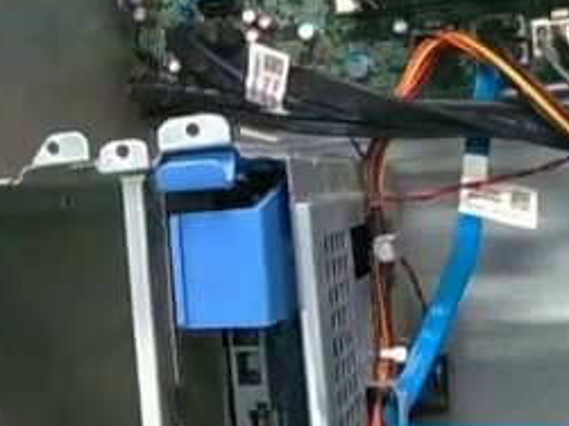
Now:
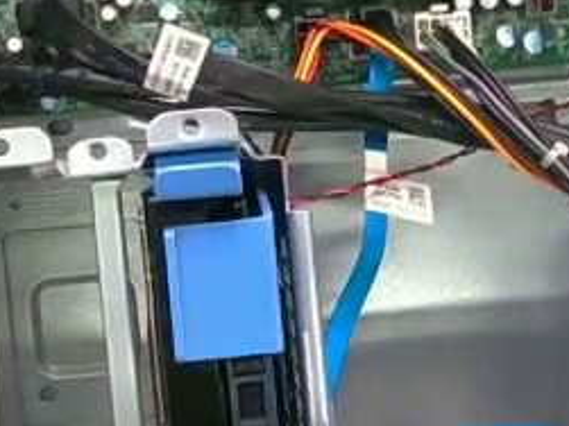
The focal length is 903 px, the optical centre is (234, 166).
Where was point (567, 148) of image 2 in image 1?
out of view
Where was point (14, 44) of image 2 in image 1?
[174, 65]
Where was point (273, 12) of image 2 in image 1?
[399, 26]
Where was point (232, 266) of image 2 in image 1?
[228, 249]
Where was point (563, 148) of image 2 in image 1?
out of view
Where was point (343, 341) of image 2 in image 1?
[435, 338]
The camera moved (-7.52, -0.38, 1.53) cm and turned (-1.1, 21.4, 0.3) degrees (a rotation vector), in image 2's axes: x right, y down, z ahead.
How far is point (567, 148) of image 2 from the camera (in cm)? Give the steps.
Match in image 1: out of view, so can't triangulate
Depth by eye ≈ 26.4 cm
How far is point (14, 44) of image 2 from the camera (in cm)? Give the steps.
Match in image 1: (174, 65)
Lens distortion: small
Corrected for the turn = (174, 65) rotated by (1.1, -21.4, -0.3) degrees = (-192, 37)
Disparity in x = -192 - 14 = -206 px
Pixels from centre = -192 - 234 = -426 px
Depth = (focal length * move right - pixels from centre * move ahead) / disparity = (903 * (-7.52) - (-426) * 1.53) / (-206) = (-6790.56 - (-651.78)) / (-206) = -6138.78 / (-206) = 29.8 cm
